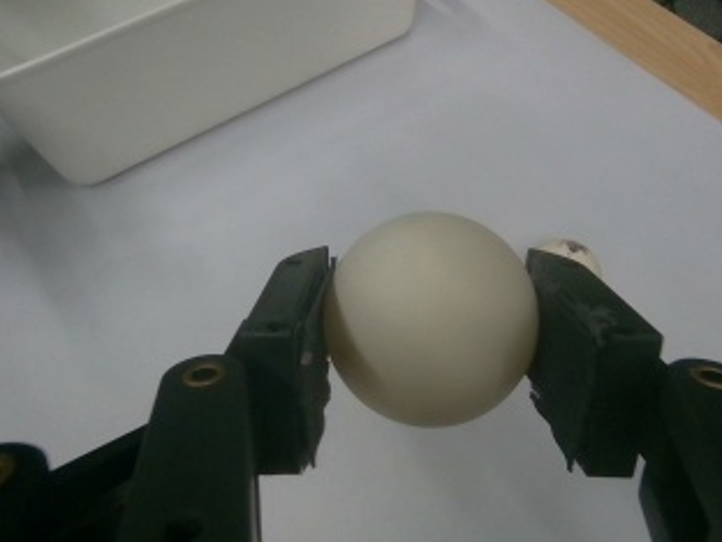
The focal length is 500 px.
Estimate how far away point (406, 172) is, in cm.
32.0
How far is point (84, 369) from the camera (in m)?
0.26
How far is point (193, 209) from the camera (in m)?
0.31
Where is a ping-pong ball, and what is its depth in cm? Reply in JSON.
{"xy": [429, 311], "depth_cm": 7.1}
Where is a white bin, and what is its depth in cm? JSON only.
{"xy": [112, 68], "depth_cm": 25.6}
